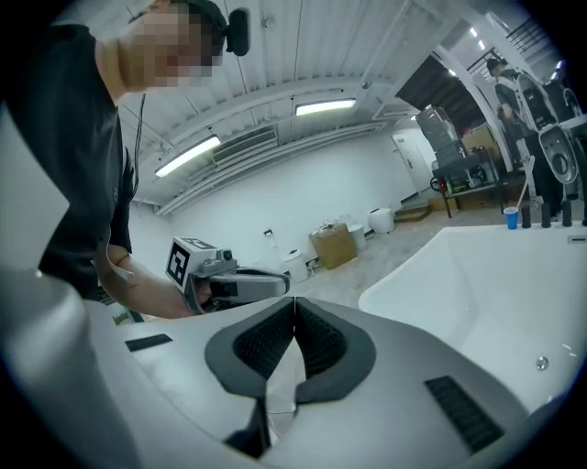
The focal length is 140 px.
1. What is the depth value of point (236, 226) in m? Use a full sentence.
Point (236, 226) sits 3.11 metres from the camera.
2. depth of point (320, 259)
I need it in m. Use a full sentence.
The estimated depth of point (320, 259) from the camera is 2.88 metres.
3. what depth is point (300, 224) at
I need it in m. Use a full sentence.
Point (300, 224) is at a depth of 3.19 metres.
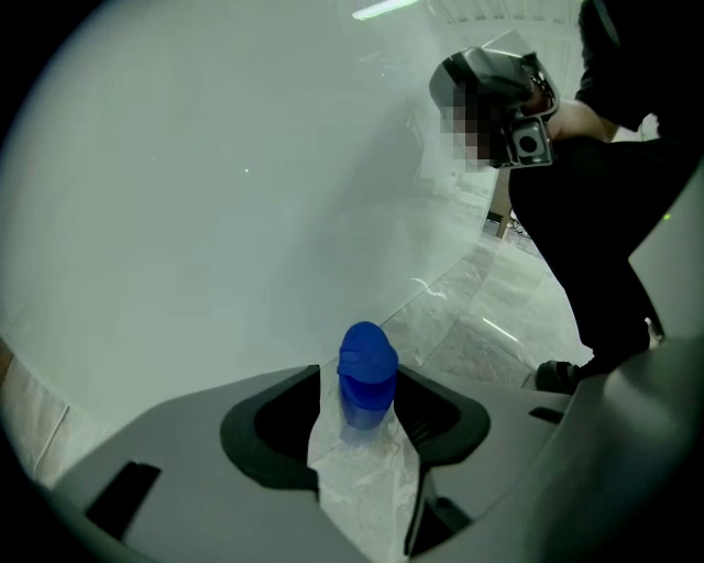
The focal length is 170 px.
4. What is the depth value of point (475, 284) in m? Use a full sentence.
Point (475, 284) sits 0.54 metres from the camera.
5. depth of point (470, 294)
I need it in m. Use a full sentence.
The estimated depth of point (470, 294) from the camera is 0.49 metres.
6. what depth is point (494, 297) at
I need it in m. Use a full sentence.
Point (494, 297) is at a depth of 0.47 metres.
